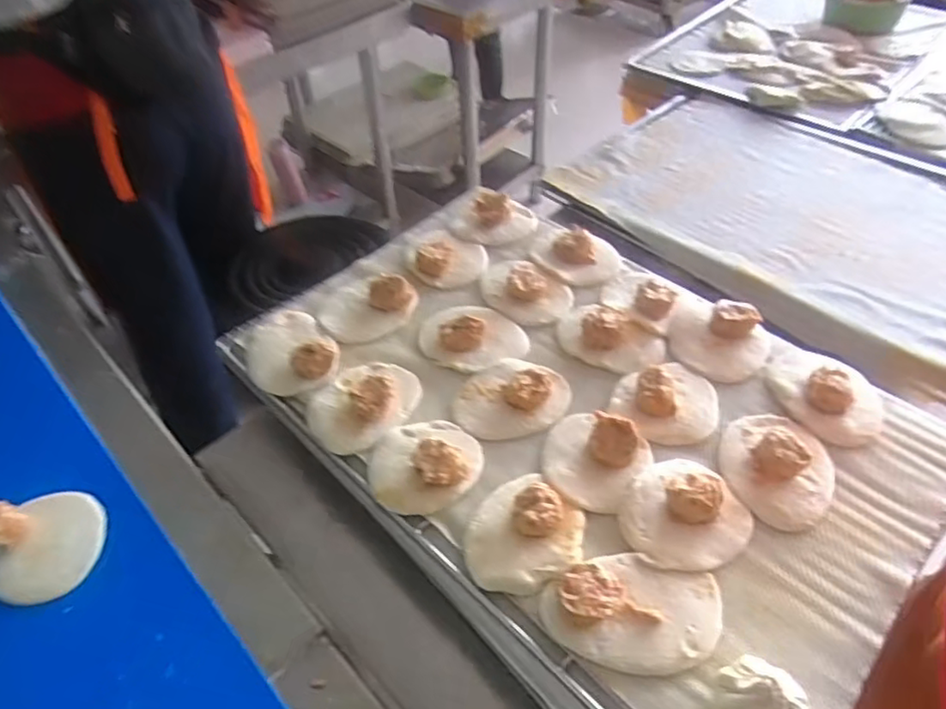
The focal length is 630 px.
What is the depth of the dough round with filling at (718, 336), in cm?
61.7
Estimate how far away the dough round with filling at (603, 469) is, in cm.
52.6
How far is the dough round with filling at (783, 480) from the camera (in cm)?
51.6
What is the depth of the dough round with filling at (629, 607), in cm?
44.2
